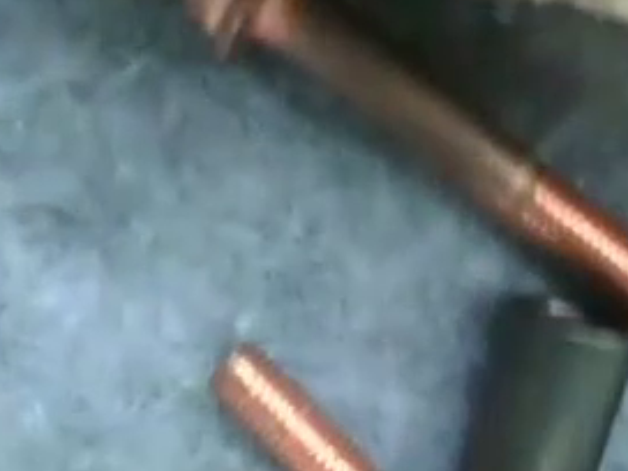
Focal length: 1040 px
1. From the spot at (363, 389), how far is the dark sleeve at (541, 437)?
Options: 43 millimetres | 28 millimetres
28 millimetres
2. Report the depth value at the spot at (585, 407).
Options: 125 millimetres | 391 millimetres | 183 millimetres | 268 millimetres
125 millimetres
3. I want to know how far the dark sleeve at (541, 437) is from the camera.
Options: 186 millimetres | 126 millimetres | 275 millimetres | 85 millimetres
126 millimetres
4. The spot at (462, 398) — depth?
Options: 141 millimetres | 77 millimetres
141 millimetres
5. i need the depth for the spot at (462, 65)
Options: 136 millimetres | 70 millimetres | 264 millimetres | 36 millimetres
136 millimetres
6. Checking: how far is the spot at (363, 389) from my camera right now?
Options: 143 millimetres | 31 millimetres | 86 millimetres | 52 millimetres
143 millimetres
